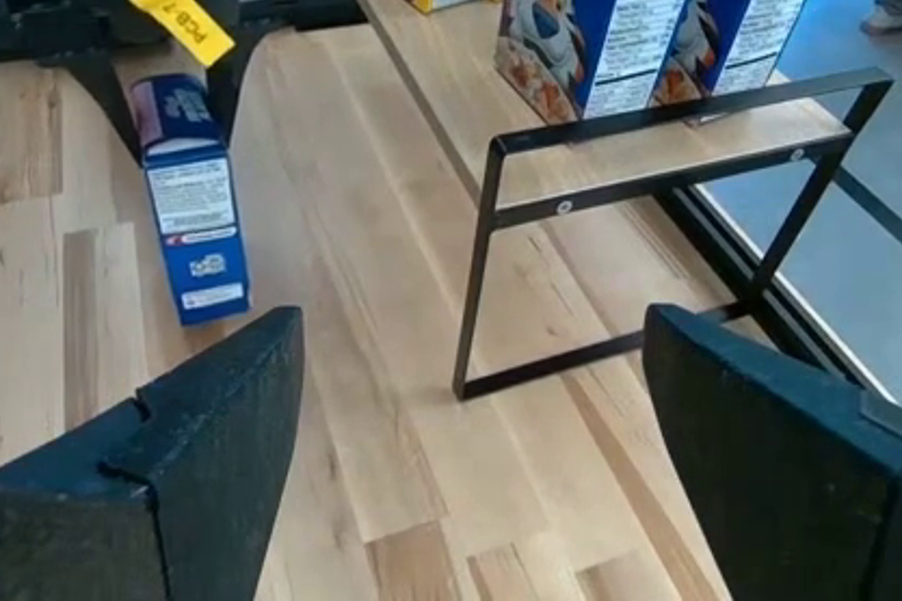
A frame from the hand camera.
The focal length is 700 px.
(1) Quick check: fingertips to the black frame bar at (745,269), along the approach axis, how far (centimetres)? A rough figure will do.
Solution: Around 32 centimetres.
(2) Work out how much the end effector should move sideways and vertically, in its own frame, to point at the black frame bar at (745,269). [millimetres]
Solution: Right by 202 millimetres, then down by 139 millimetres.
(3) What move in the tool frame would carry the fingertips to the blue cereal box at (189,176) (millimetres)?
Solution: Left by 122 millimetres, then down by 47 millimetres, then forward by 228 millimetres.
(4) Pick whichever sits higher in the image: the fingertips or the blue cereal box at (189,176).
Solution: The blue cereal box at (189,176).
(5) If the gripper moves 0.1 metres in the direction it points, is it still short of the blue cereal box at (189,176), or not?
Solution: Yes.
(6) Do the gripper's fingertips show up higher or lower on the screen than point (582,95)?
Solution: Lower.
